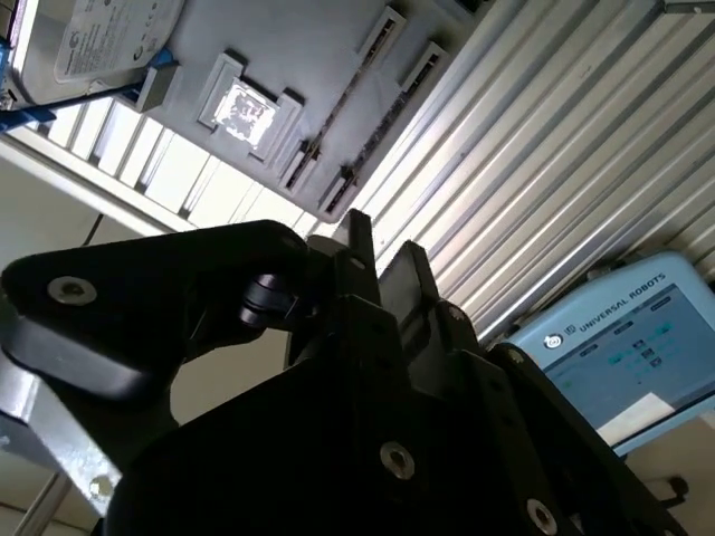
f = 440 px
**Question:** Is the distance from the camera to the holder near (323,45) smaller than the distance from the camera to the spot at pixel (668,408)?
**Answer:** Yes

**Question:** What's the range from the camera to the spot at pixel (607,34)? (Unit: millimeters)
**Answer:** 306 millimeters

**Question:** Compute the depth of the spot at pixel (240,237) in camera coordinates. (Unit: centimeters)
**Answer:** 10.2 centimeters

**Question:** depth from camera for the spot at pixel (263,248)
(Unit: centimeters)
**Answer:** 10.2 centimeters

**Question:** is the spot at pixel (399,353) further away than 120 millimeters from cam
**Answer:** No

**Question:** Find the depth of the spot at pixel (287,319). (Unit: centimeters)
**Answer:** 11.2 centimeters

